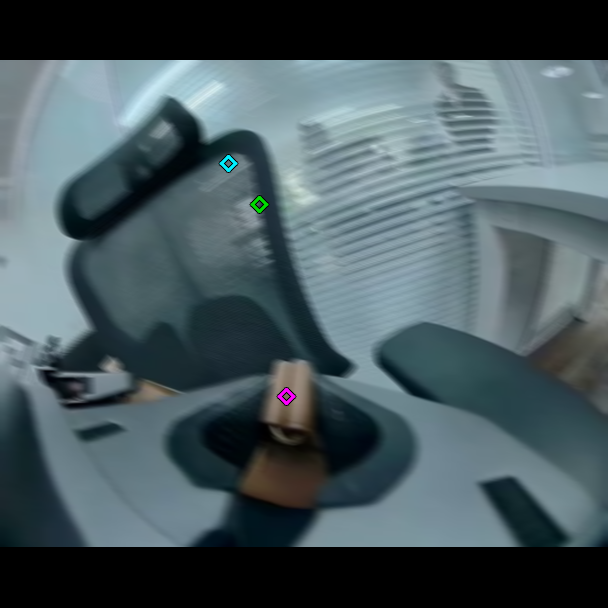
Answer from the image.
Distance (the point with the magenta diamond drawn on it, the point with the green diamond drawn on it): 27.9 cm
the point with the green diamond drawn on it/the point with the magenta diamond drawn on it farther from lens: the point with the green diamond drawn on it
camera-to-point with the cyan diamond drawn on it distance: 23.3 cm
